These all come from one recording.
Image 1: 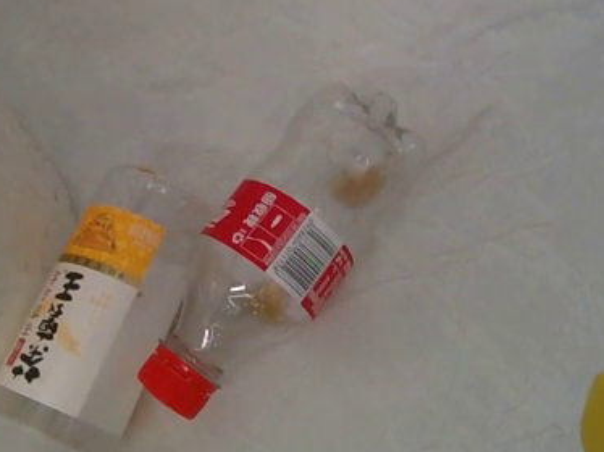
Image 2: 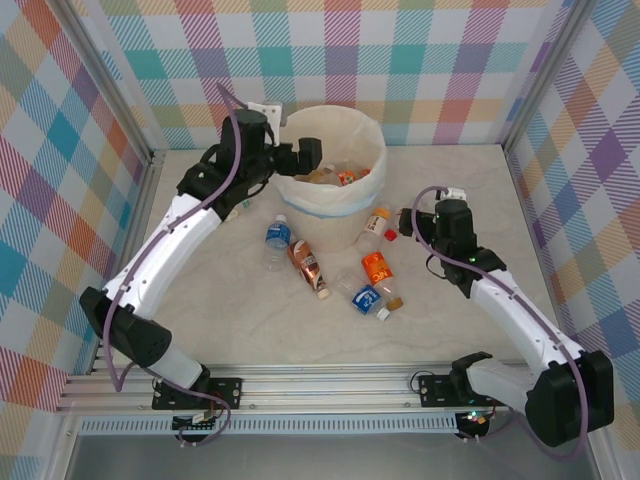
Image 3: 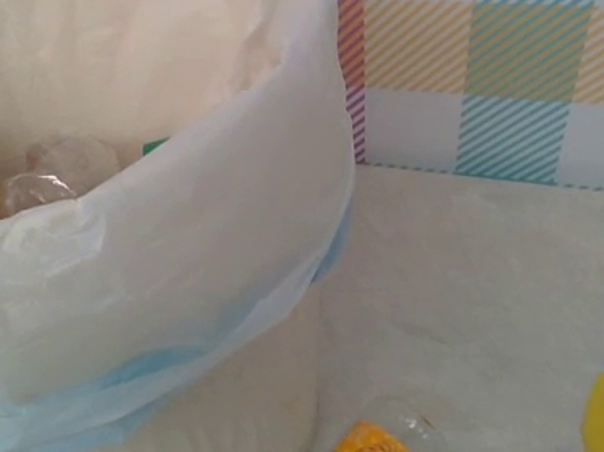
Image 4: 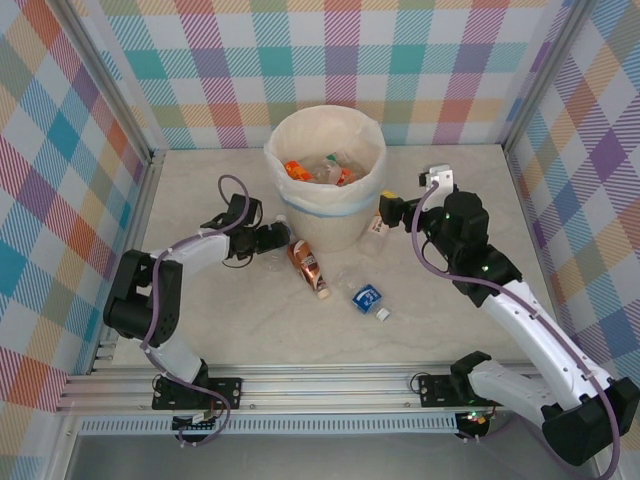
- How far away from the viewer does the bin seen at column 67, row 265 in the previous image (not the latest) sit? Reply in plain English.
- The distance between the camera and the bin seen at column 67, row 265 in the previous image (not the latest) comes out to 15.8 cm.
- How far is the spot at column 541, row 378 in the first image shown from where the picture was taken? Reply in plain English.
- Measured from the camera, the spot at column 541, row 378 in the first image shown is 27.6 cm away.
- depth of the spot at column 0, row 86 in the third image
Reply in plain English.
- The distance between the camera and the spot at column 0, row 86 in the third image comes out to 37.3 cm.
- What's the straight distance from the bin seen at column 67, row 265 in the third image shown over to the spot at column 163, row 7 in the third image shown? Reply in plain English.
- Between the bin seen at column 67, row 265 in the third image shown and the spot at column 163, row 7 in the third image shown, the distance is 24.4 cm.
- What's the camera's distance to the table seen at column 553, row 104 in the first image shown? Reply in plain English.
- The camera depth at the table seen at column 553, row 104 in the first image shown is 33.2 cm.
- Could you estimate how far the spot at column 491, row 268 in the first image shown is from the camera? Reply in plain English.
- The z-distance from the camera to the spot at column 491, row 268 in the first image shown is 29.9 cm.
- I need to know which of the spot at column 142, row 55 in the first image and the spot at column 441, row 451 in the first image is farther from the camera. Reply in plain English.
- Of the spot at column 142, row 55 in the first image and the spot at column 441, row 451 in the first image, the one farther from the camera is the spot at column 142, row 55 in the first image.
